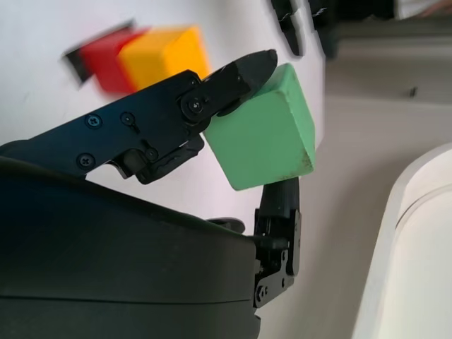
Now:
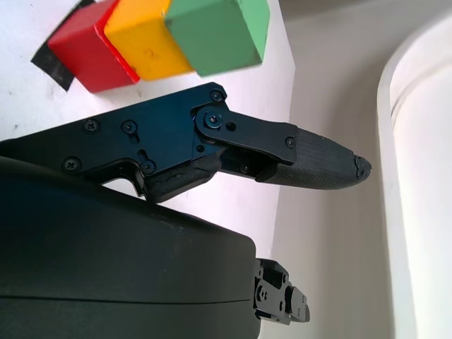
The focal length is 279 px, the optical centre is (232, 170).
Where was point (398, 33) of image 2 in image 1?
[432, 141]
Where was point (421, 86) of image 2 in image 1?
[441, 197]
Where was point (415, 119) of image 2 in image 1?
[425, 227]
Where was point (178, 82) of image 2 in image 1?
hidden
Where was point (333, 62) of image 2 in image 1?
[361, 147]
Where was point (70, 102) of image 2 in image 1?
[81, 96]
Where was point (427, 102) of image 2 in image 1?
[442, 214]
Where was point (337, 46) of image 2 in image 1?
[369, 134]
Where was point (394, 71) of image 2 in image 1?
[415, 174]
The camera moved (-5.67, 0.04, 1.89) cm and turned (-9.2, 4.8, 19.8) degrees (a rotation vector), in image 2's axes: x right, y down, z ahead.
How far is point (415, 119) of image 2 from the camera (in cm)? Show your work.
In image 1: (425, 227)
Lens distortion: small
Without the rotation = (425, 227) rotated by (9.2, -4.8, -19.8) degrees = (392, 120)
Parallax in x = 392 - 415 = -23 px
Pixels from centre = 392 - 232 = 160 px
Depth = (focal length * move right - pixels from centre * move ahead) / parallax = (279 * (-5.67) - 160 * 1.89) / (-23) = (-1581.93 - 302.4) / (-23) = -1884.33 / (-23) = 81.9 cm
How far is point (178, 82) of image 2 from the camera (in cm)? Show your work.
In image 1: hidden, so can't triangulate
Depth ~ 34.4 cm
